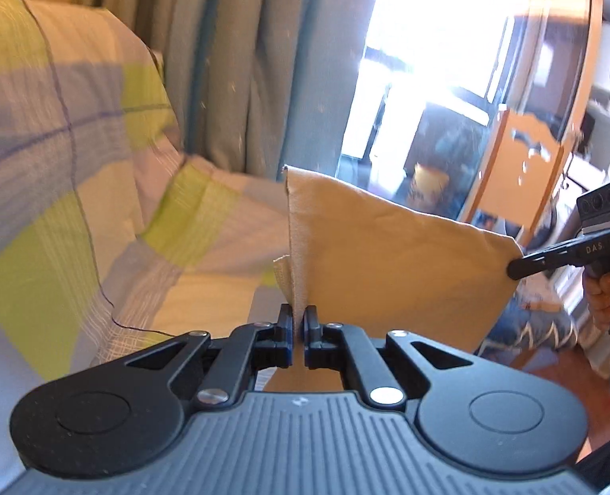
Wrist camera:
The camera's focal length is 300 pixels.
Give the depth of the spot at [474, 443] relative to the camera.
4.2 cm from the camera.
What's the distance from my viewpoint to the spot at [54, 334]?
Looks like 22.8 cm.
Measure how far the spot at [54, 334] and the checked bedspread @ [87, 193] are from each other.
Around 17.5 cm, point to point.
